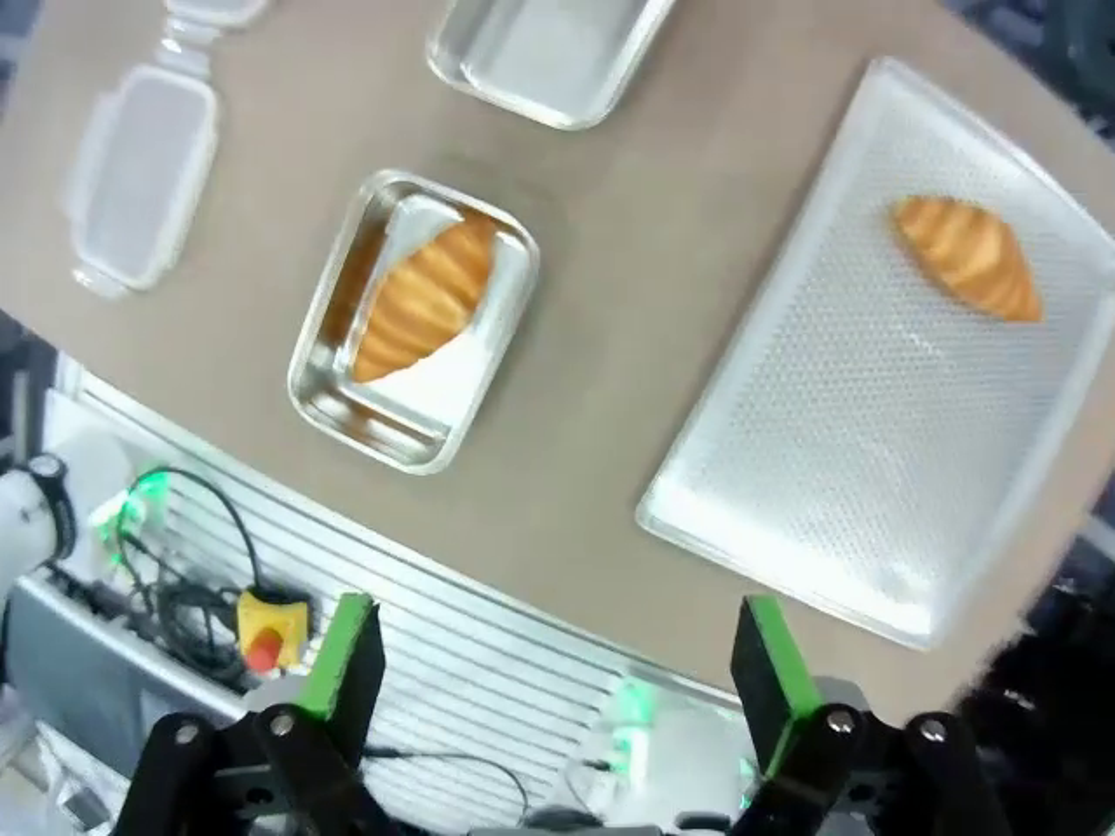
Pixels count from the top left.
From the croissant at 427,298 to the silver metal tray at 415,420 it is 10.3 cm.
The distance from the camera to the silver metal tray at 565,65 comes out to 39.4 cm.
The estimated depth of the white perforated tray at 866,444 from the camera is 44.9 cm.
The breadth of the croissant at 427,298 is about 6.2 cm.
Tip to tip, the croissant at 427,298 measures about 11.5 cm.
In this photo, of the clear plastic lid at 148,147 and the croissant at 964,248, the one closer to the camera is the croissant.
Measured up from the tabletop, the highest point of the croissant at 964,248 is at 5.2 cm.
